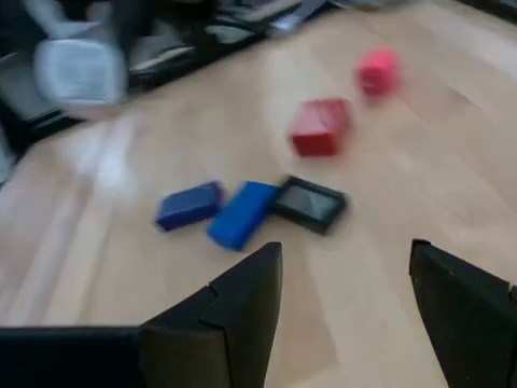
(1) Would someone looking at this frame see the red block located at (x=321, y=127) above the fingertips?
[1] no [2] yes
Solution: 2
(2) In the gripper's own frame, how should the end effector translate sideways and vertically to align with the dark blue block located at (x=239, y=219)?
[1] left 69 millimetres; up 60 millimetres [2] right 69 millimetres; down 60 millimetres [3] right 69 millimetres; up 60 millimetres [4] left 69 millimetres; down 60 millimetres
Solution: 4
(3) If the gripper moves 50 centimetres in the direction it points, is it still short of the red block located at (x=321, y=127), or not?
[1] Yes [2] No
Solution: 2
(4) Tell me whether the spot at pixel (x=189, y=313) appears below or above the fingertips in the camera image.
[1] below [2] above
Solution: 1
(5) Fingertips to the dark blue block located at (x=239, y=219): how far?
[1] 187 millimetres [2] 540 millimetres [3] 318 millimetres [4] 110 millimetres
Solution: 1
